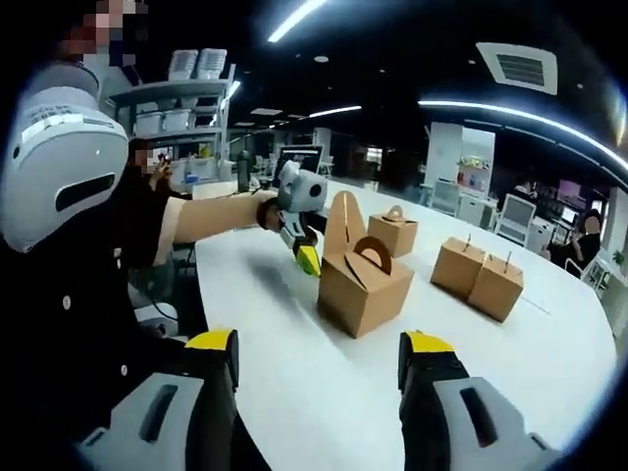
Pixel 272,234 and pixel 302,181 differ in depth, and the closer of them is pixel 302,181.
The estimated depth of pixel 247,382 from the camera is 17.4 centimeters.
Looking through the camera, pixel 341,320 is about 26.7 centimeters away.
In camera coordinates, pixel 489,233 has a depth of 77.9 centimeters.
